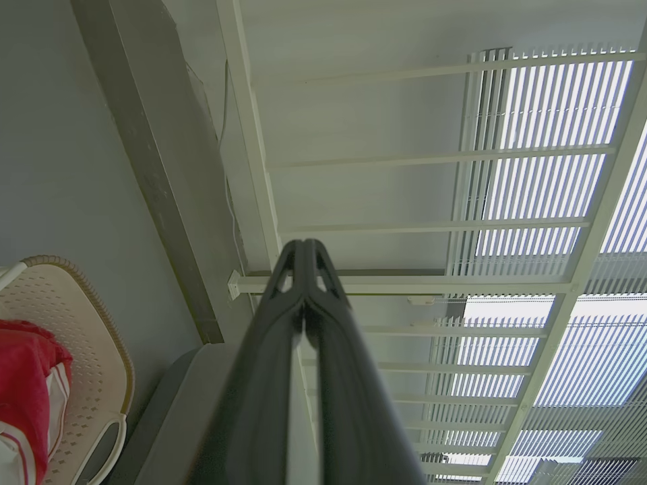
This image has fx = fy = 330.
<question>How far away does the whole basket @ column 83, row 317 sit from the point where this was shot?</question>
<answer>42.7 cm.</answer>
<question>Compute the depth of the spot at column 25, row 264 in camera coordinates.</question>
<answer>30.4 cm.</answer>
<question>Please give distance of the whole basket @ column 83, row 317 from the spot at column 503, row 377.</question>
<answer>128.6 cm.</answer>
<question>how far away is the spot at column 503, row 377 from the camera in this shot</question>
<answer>120.5 cm.</answer>
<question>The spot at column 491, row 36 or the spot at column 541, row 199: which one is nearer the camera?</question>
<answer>The spot at column 491, row 36.</answer>
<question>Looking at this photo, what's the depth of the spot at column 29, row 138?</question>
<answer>44.3 cm.</answer>
